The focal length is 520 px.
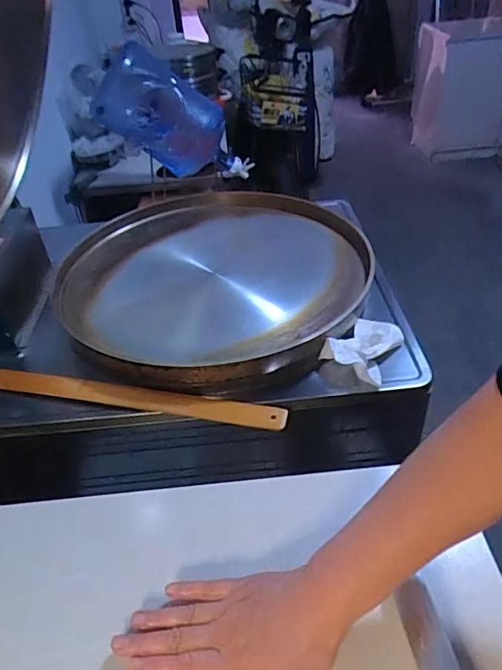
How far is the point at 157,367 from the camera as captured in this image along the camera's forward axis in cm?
74.6

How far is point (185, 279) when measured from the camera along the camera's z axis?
3.213 feet

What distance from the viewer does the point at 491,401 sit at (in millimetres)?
354

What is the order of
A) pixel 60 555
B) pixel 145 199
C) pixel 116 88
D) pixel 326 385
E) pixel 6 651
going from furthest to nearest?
pixel 145 199, pixel 116 88, pixel 326 385, pixel 60 555, pixel 6 651

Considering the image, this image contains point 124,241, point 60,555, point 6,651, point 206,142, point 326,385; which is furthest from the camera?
point 206,142

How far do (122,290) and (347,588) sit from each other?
68.6 centimetres

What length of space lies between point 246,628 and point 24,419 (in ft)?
1.645

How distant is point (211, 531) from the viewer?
20.04 inches

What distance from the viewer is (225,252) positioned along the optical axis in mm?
1002

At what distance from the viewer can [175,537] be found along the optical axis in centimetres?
50.6

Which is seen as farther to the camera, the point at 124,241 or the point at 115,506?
the point at 124,241

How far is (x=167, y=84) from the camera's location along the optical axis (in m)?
1.448

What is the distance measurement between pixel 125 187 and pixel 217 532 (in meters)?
1.555

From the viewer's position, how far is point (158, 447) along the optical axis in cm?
80.1

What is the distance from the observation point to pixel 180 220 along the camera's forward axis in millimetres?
1121

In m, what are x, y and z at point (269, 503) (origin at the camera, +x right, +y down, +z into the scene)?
(0.018, 0.170, 0.522)

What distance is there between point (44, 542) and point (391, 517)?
0.345 m

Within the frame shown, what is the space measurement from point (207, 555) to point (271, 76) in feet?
6.991

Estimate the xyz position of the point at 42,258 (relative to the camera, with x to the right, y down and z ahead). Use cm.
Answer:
(-46.1, -17.0, 115.1)

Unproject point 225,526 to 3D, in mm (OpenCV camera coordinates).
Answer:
(-25, 188, 512)

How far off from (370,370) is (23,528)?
1.669 ft

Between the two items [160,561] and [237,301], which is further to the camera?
[237,301]
